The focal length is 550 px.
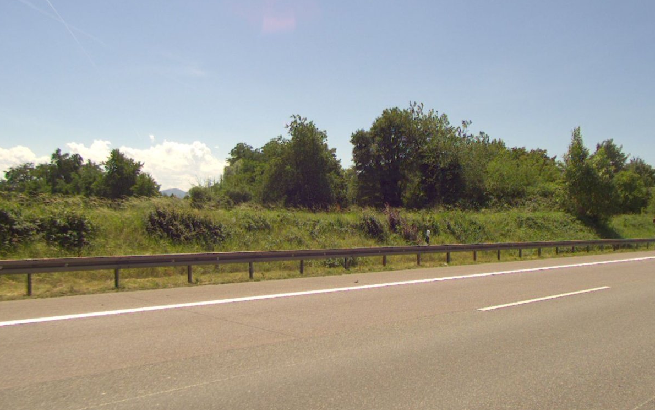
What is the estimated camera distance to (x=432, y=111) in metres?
59.3

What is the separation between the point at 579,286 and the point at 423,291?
4021mm

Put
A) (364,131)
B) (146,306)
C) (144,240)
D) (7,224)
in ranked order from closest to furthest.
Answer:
(146,306)
(7,224)
(144,240)
(364,131)

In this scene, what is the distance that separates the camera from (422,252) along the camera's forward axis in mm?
24322

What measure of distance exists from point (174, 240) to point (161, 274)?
1.84 meters

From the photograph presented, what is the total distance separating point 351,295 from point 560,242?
2050cm

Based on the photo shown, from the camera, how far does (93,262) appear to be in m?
12.3

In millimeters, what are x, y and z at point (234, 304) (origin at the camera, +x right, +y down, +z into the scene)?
(-1753, 1808, 10182)

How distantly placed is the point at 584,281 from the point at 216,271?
9901 mm

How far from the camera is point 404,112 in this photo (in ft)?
196

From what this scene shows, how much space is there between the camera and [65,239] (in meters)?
14.9

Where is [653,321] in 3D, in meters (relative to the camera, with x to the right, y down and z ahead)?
(4.96, 1.70, 8.59)

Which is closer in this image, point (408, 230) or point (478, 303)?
point (478, 303)

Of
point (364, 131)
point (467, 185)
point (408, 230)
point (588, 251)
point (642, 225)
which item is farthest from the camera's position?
point (364, 131)

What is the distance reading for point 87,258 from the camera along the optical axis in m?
12.2

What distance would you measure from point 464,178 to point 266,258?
142 ft

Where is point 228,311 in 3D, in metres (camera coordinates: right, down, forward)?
(-1.72, 1.78, 9.40)

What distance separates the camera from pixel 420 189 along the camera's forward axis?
60.4 m

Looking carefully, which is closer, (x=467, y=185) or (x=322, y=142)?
(x=467, y=185)

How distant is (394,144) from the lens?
196ft

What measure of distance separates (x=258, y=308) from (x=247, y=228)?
10792 mm

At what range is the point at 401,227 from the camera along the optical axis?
84.0 ft

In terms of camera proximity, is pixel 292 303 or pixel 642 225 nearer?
pixel 292 303
